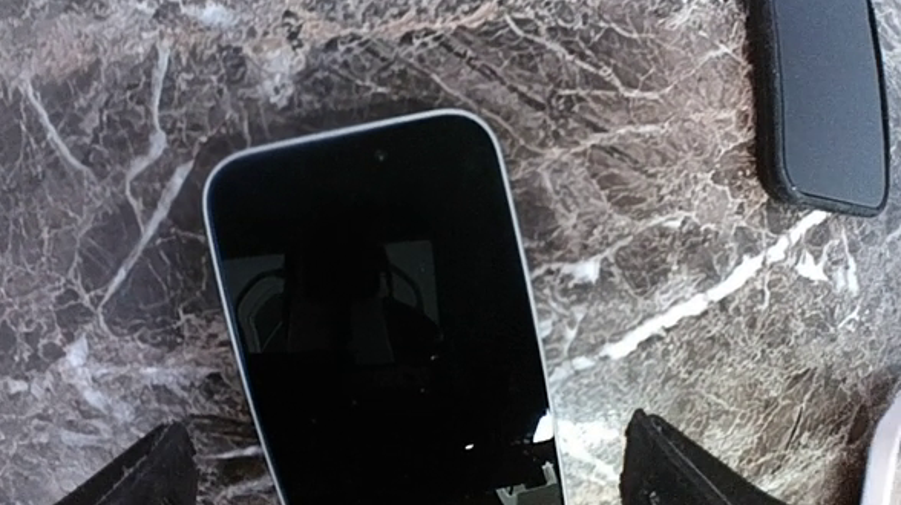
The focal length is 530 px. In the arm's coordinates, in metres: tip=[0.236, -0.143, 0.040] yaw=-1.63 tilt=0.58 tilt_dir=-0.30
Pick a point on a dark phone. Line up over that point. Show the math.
Dark phone: pixel (825, 153)
Going straight down, the gripper lands at: (393, 419)
Gap right in the picture ≈ 0.148 m
Gap up in the picture ≈ 0.067 m
Picture right, in the arm's axes = (cos(yaw), sin(yaw)) = (cos(-1.63), sin(-1.63)) = (-0.059, -0.998)
Picture up, in the arm's axes = (-sin(yaw), cos(yaw)) = (0.998, -0.059)
Move = gap right × picture right + gap up × picture up = 0.148 × (-0.059, -0.998) + 0.067 × (0.998, -0.059) = (0.058, -0.152) m
Target = tip + move = (0.236, -0.143) + (0.058, -0.152) = (0.294, -0.295) m
Distance to move = √(0.058² + (-0.152)²) = 0.163 m
Lined up already (within 0.02 m)? 0.163 ≥ 0.02, so no
